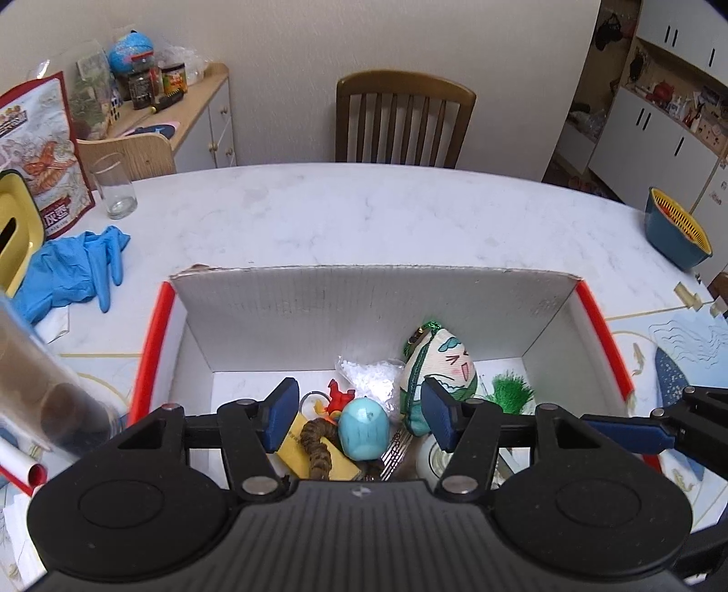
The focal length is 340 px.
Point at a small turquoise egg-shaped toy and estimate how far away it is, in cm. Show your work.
Location: (364, 433)
Opposite edges: (338, 429), (388, 429)
Apparent span = 388 - 338 = 50 px
Physical span ≈ 3.0 cm
Distance = focal length * physical span / apparent span = 340 * 3.0 / 50 = 20.4 cm
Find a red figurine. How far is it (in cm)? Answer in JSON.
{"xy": [339, 395], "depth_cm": 20.9}
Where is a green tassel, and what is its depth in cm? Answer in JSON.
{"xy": [510, 392], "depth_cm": 26.1}
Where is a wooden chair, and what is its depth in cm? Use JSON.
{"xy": [408, 82], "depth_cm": 86.5}
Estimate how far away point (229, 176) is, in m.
0.437
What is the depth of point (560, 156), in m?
2.410
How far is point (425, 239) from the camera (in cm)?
38.4
